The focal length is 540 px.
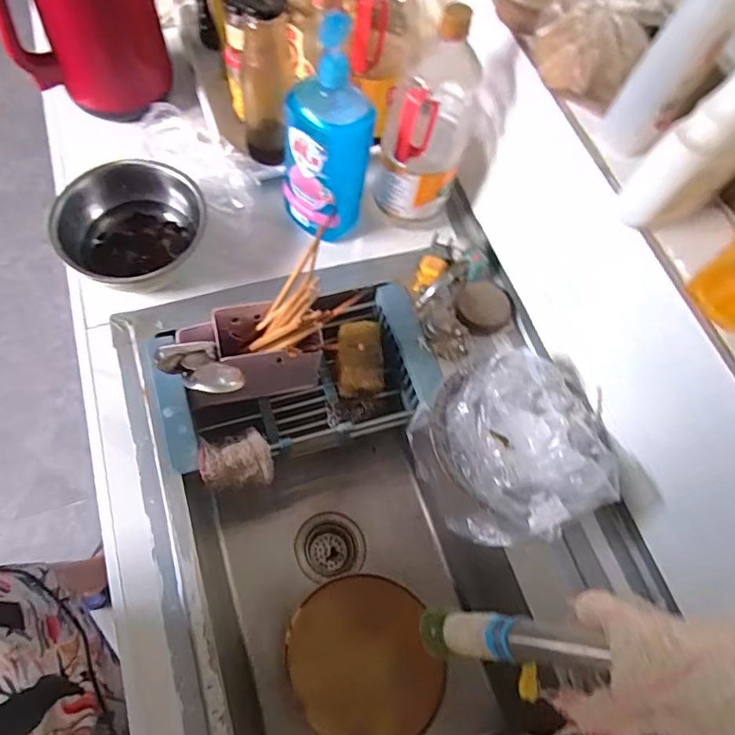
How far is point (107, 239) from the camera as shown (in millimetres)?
767

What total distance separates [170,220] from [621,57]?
1.953ft

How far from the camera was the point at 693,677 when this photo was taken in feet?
0.93

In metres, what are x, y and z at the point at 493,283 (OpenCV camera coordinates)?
(0.178, -0.120, 0.816)

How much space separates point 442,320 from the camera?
2.457ft

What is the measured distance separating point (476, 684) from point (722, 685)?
592 millimetres

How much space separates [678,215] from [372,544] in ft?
2.03

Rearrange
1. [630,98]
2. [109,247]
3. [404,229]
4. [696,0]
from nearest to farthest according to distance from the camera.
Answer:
[696,0] → [630,98] → [109,247] → [404,229]

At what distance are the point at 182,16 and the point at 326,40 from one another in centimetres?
60.8

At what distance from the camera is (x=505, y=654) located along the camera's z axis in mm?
357

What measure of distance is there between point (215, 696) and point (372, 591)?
27.8 cm

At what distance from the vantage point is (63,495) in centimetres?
135.9

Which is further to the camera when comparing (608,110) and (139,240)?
(139,240)

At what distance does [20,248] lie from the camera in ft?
5.54

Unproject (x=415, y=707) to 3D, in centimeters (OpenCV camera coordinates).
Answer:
(6.0, 44.7, 69.6)

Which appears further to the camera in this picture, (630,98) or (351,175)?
(351,175)

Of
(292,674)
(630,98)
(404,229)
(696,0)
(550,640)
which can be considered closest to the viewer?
(550,640)

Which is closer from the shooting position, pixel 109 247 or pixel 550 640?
pixel 550 640

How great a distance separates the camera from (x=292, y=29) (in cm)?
80.0

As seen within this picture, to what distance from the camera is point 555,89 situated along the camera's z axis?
24.85 inches

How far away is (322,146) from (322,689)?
712mm

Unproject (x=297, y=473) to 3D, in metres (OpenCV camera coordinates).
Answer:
(-0.139, 0.206, 1.019)

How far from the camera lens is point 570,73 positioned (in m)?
0.62
